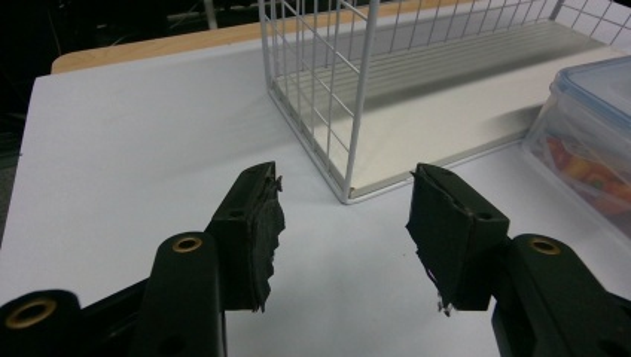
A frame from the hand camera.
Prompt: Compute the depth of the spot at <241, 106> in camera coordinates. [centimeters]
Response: 30.6 cm

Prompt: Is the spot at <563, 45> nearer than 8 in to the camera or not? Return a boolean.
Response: false

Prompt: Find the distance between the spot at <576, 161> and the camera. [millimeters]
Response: 226 mm

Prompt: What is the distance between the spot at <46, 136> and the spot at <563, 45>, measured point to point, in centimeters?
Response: 54.3 cm

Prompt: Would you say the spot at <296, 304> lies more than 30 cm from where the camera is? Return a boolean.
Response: false

